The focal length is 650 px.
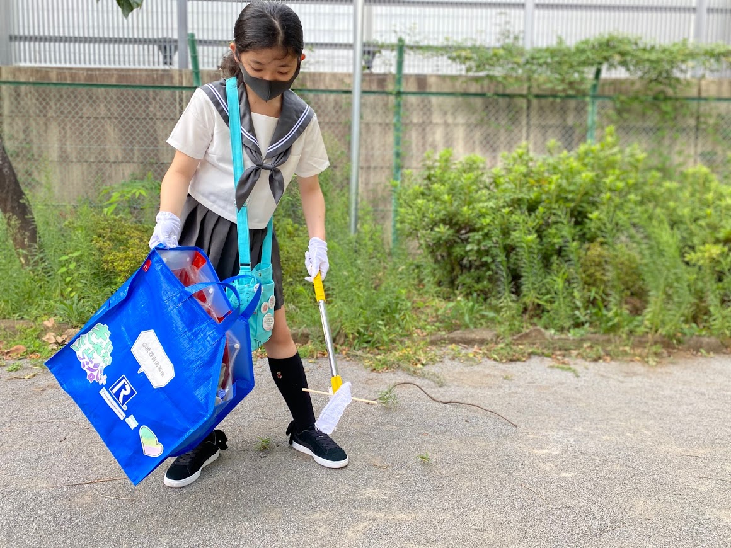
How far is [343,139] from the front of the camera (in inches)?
245

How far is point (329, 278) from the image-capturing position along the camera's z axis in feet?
15.6

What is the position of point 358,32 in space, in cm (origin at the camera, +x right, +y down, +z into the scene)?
(-6, -206, 555)

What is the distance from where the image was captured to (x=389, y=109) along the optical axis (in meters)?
6.44

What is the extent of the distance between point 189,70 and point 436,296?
3098 millimetres

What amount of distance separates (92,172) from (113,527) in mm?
4467

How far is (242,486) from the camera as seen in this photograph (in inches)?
101

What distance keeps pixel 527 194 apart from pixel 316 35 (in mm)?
2773

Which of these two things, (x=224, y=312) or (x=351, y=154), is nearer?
(x=224, y=312)

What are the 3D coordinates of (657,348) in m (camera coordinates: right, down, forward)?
(2.02, 0.52, 4.52)

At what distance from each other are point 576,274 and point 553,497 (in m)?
2.56

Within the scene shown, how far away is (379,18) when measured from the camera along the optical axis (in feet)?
21.9

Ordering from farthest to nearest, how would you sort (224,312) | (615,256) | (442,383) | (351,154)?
(351,154), (615,256), (442,383), (224,312)

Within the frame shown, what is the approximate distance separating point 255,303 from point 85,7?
518 cm

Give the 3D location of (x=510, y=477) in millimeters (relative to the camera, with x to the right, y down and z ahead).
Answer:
(603, 846, 2711)

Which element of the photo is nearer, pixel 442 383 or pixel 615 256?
pixel 442 383

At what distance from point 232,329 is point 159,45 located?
4.68 meters

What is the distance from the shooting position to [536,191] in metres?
5.02

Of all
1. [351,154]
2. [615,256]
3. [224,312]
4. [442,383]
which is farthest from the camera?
[351,154]

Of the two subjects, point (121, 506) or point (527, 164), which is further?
point (527, 164)

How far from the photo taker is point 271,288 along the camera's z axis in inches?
102

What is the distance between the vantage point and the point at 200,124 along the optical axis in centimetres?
238

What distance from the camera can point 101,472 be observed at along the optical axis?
267cm
